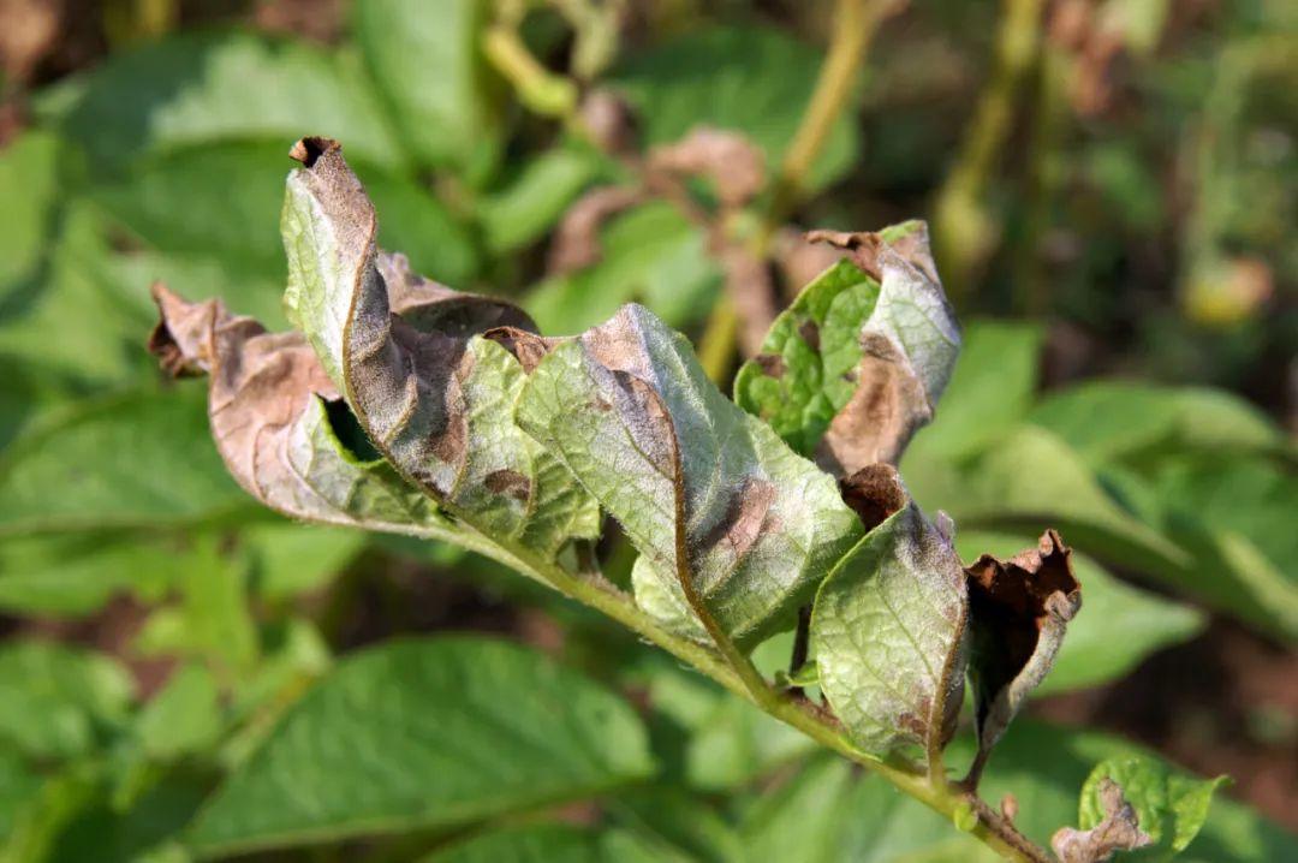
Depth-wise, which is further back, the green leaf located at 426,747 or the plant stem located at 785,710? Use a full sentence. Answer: Of the green leaf located at 426,747 and the plant stem located at 785,710, the more distant from the viewpoint is the green leaf.
